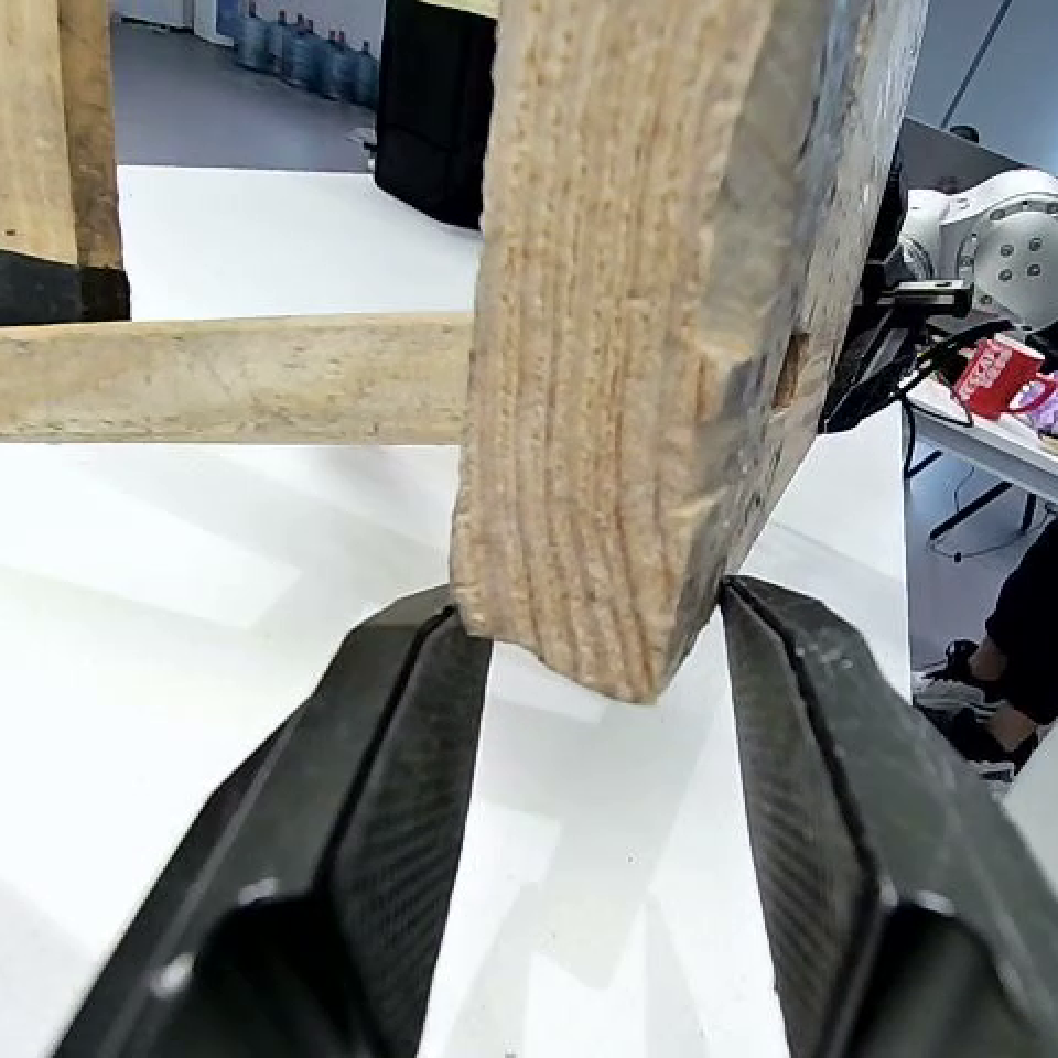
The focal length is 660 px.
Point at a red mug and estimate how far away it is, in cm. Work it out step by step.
Pixel: (1001, 369)
Opposite edges: (968, 364), (1043, 402)
Size in pixels = √((1043 − 968)² + (402 − 364)²) = 84 px
Physical size ≈ 11.9 cm
Depth = focal length × physical size / size in pixels = 660 × 11.9 / 84 = 93.5 cm
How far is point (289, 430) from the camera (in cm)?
15.4
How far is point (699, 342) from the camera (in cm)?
6.8
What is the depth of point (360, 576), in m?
0.27
